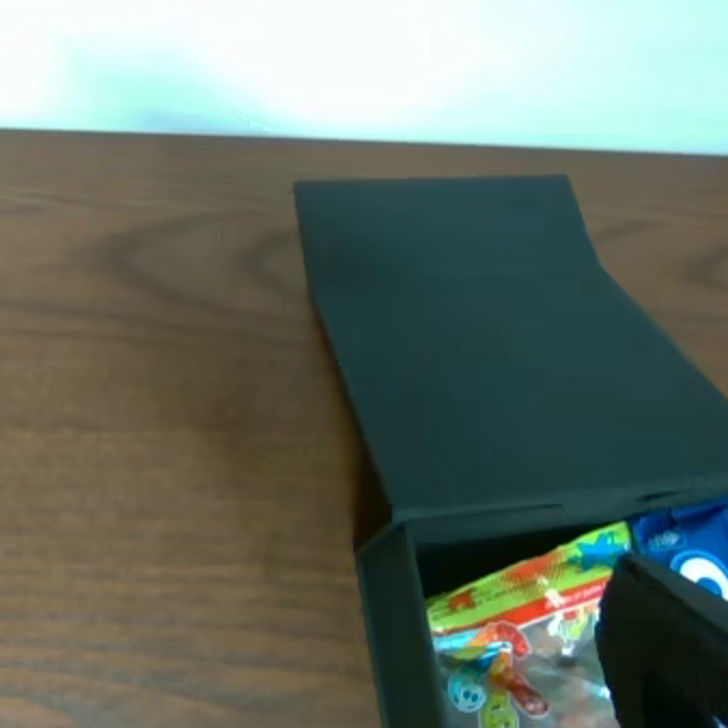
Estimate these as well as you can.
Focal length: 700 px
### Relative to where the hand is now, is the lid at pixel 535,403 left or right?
right

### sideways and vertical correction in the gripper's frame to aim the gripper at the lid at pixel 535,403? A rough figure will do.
right 13 cm, down 11 cm

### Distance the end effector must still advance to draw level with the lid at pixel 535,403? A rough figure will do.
roughly 24 cm

